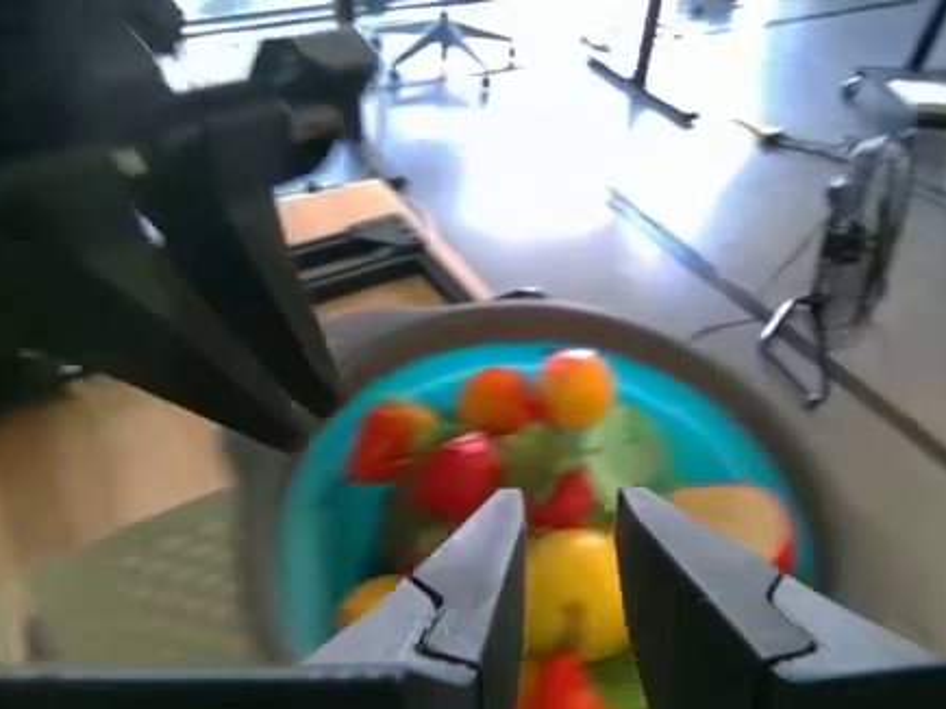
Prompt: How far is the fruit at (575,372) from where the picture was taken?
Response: 26.4cm

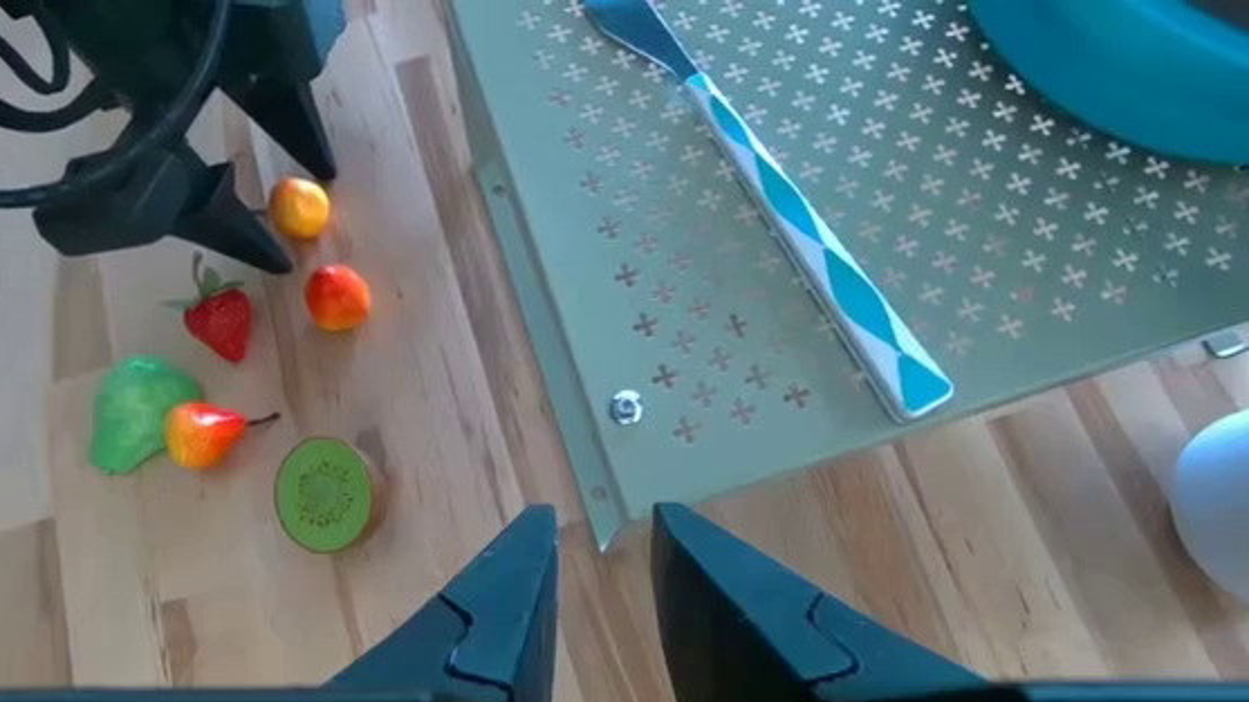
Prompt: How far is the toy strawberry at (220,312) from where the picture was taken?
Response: 34.6cm

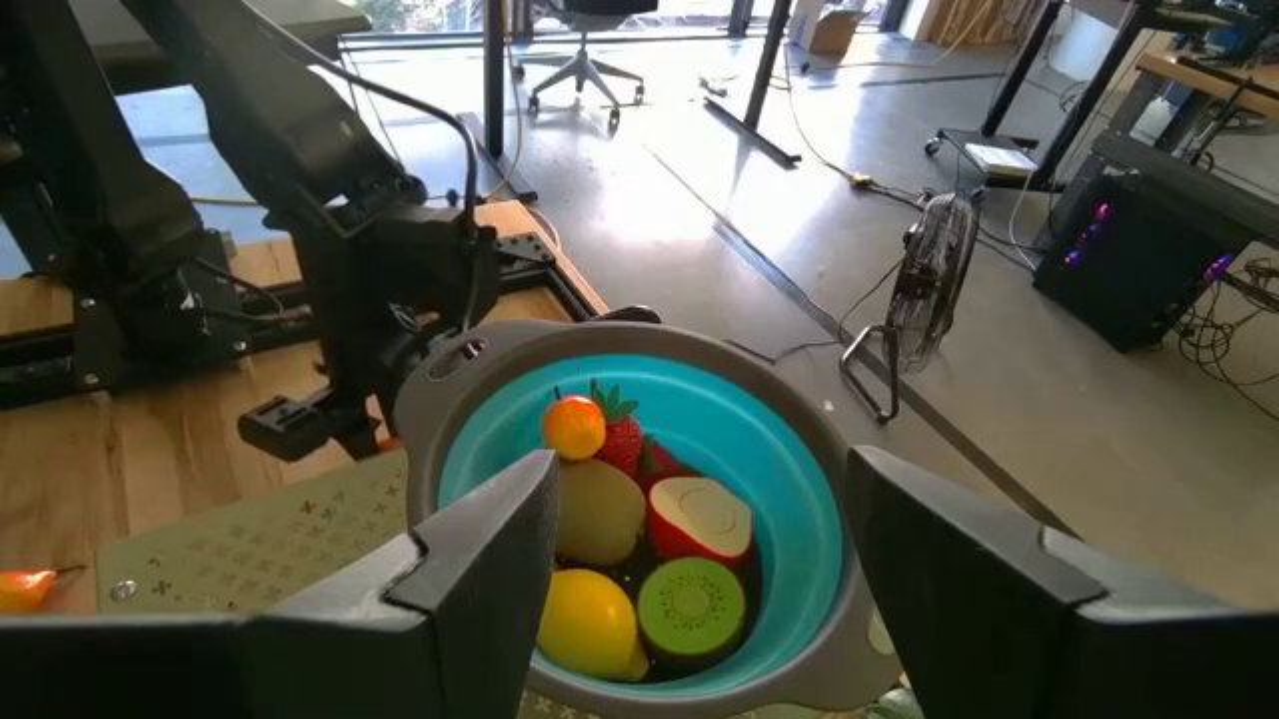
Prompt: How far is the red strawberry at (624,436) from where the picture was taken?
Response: 33.2cm

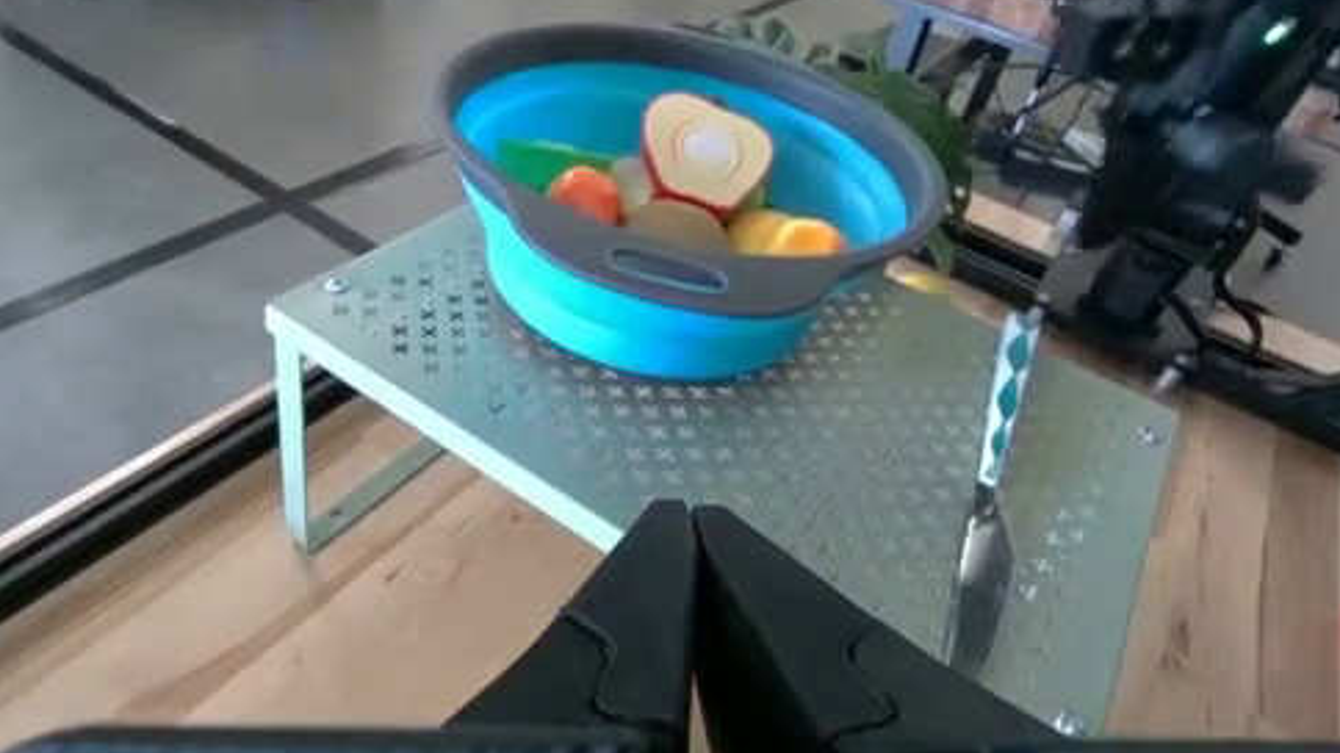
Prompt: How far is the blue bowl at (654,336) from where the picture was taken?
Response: 31.5cm

